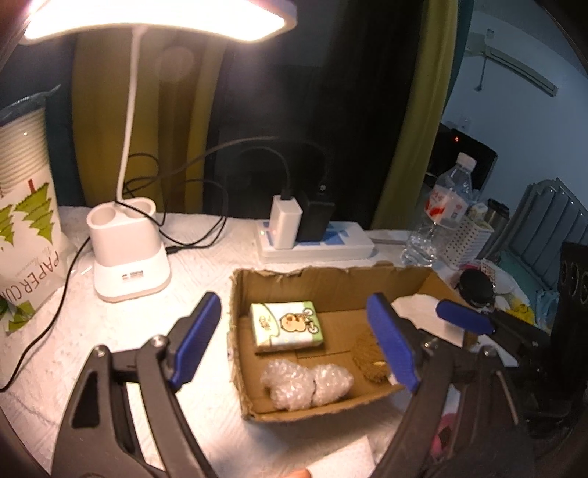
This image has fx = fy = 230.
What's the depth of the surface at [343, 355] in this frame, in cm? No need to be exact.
22 cm

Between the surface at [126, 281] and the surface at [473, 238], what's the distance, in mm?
582 mm

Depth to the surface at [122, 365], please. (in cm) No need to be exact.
6 cm

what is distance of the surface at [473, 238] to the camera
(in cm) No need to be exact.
35 cm

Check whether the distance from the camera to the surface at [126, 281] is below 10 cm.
no

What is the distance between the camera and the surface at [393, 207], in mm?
965 mm

